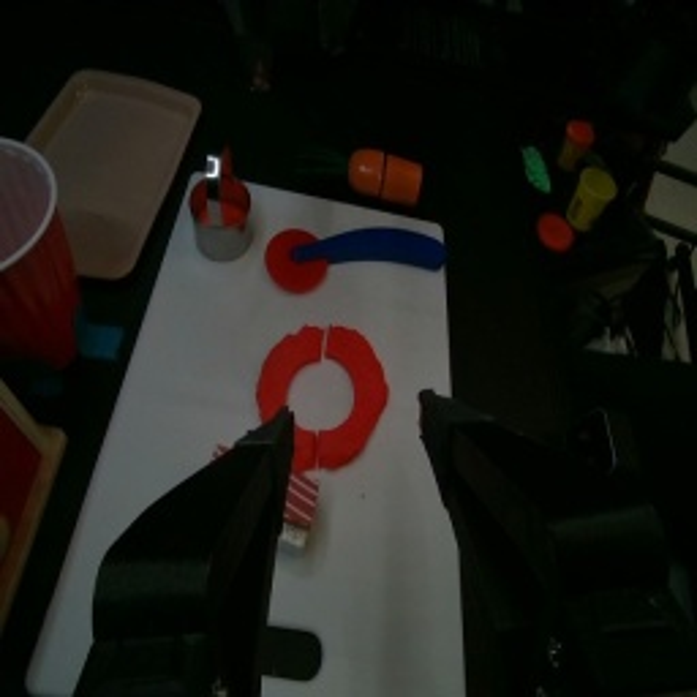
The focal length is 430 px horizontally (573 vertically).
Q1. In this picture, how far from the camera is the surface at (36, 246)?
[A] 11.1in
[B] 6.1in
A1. A

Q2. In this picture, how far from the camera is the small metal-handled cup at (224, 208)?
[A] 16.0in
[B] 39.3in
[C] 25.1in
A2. A

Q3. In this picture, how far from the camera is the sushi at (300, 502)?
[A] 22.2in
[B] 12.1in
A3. B

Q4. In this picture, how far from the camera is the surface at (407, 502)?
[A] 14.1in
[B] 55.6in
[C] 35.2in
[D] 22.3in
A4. A

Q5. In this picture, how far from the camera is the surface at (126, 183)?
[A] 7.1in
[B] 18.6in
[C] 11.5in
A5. B

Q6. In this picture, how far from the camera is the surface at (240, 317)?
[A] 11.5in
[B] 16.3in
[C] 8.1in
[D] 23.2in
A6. B

